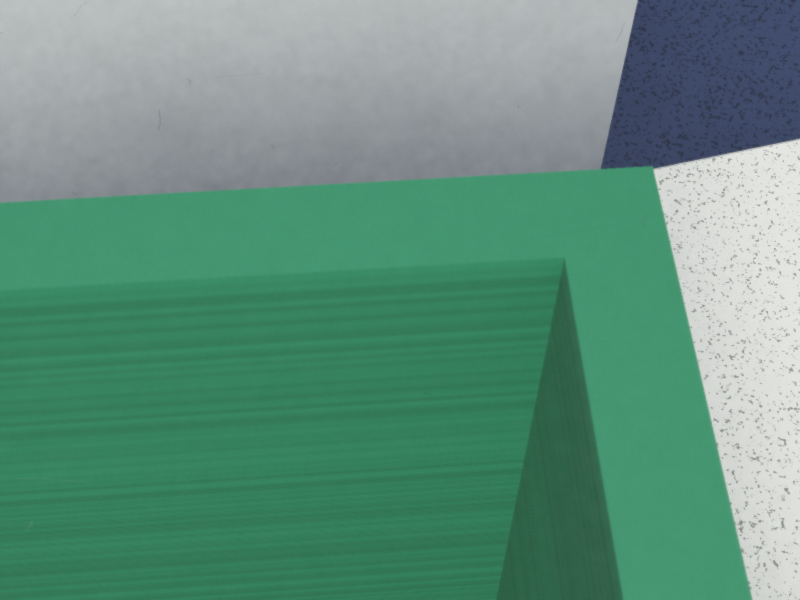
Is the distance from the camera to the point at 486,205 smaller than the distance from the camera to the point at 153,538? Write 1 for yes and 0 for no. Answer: 1
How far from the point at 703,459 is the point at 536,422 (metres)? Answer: Around 0.049 m.
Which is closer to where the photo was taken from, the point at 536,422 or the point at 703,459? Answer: The point at 703,459.
